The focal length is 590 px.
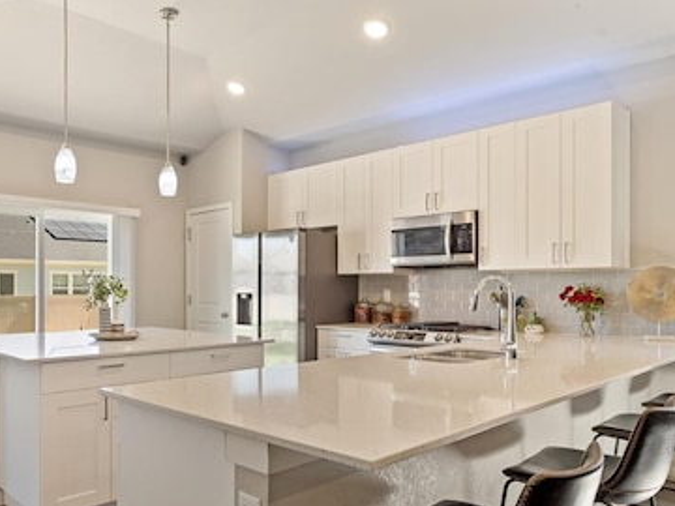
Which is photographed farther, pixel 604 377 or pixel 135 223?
pixel 135 223

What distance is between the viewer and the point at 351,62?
4.62m

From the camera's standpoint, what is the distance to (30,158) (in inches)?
200

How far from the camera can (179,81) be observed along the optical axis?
4.96 meters

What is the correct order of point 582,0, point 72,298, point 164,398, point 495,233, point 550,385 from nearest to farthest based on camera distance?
1. point 164,398
2. point 550,385
3. point 582,0
4. point 495,233
5. point 72,298

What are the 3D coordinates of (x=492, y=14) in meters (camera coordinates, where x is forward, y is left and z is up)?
(3.91, -0.93, 1.47)

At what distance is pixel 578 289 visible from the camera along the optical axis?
4.18 meters

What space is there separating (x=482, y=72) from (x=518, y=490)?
306cm

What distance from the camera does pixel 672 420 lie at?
6.07 ft

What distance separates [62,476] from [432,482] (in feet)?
6.18

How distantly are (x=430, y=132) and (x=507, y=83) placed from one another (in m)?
0.83

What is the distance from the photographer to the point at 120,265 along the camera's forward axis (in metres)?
5.76

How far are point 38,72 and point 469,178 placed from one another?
336 cm

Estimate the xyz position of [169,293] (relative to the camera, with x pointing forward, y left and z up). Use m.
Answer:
(6.08, 1.81, -0.43)

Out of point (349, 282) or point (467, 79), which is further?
point (349, 282)

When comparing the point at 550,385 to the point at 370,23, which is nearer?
the point at 550,385

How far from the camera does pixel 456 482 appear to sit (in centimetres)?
206

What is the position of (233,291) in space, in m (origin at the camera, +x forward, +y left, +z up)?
(5.58, 1.02, -0.38)

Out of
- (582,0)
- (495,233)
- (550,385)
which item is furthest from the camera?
(495,233)

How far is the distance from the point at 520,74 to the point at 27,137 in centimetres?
414

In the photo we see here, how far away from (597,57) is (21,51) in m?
3.94

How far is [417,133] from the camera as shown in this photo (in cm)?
535

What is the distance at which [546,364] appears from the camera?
261 centimetres
